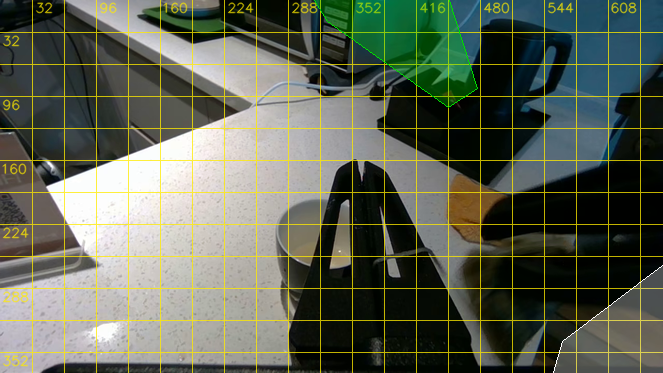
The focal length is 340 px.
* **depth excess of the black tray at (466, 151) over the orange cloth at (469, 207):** 12 cm
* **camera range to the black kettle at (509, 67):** 66 cm
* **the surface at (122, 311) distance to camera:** 35 cm
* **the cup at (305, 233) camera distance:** 34 cm
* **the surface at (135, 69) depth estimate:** 110 cm
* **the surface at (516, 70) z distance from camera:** 66 cm
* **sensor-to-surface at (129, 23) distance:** 105 cm
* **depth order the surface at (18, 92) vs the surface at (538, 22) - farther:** The surface at (18, 92)
